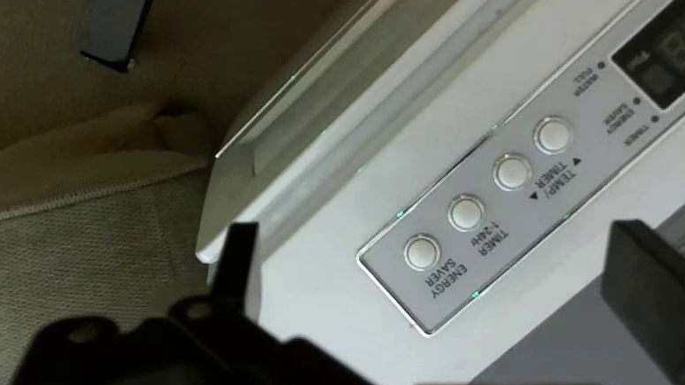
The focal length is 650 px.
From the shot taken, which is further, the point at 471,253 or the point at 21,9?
the point at 21,9

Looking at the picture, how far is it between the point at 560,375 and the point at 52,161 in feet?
1.44

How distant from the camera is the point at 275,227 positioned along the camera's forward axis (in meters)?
0.31

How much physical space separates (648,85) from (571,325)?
11.6 cm

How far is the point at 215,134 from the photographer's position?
111.6 centimetres

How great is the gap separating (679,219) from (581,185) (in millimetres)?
56

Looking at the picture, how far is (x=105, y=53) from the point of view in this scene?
983 millimetres

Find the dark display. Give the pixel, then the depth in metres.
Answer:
(679, 47), 0.262 metres

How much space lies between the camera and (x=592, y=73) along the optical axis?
0.27 m

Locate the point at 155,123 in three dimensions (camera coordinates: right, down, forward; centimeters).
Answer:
(-28.1, -10.4, 96.1)

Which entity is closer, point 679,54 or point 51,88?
point 679,54

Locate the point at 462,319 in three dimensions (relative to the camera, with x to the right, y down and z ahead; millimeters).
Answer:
(51, 55, 286)

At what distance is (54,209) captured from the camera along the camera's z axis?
434mm

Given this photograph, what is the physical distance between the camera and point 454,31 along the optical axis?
28.5 cm

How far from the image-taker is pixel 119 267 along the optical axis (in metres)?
0.44

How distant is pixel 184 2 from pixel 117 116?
0.23 meters

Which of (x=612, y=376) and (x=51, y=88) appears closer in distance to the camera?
(x=612, y=376)

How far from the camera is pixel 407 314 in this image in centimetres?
28.9
